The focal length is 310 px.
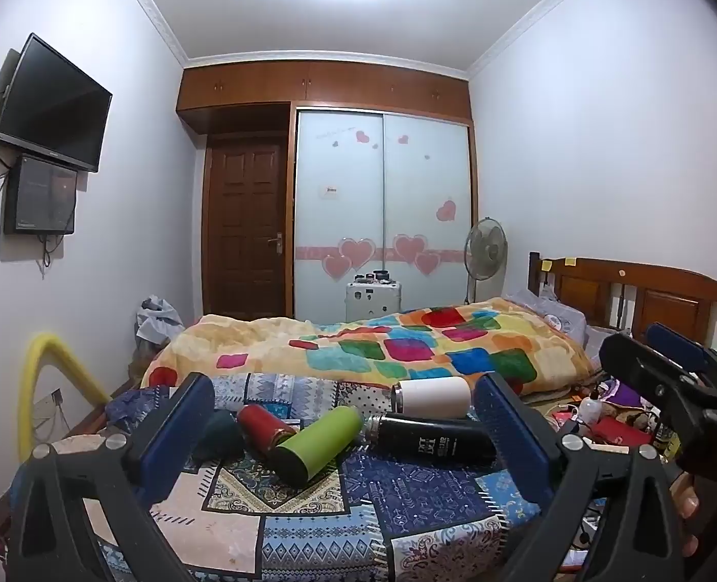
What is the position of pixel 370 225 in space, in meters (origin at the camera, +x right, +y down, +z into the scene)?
(0.096, -0.505, 2.394)

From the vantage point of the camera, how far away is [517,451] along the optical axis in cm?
8.1

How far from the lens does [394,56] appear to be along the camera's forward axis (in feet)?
6.960

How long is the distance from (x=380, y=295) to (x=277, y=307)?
1.275 m

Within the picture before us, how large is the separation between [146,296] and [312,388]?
67.93 inches

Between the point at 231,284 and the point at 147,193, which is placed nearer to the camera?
the point at 147,193

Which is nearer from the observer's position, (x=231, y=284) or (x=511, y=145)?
(x=511, y=145)

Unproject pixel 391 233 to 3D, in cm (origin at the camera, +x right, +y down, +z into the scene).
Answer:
(26.1, -45.0, 242.1)

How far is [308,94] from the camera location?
2136mm

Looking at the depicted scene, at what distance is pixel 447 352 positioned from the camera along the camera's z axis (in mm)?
1042

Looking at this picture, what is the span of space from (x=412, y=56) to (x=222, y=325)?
2548mm

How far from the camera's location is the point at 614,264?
110.2 centimetres

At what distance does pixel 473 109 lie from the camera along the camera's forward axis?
2310 mm

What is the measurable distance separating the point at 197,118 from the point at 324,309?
204.9cm

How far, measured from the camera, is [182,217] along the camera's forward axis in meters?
2.459

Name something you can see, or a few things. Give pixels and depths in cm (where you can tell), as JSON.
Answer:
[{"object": "blue patchwork cloth", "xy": [294, 533], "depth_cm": 27.1}, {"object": "colourful checked blanket", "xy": [396, 350], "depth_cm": 103.4}, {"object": "fan", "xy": [485, 253], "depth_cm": 198.0}, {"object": "yellow padded bar", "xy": [28, 390]}]

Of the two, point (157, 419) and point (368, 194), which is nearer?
point (157, 419)

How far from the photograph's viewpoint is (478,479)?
1.201 feet
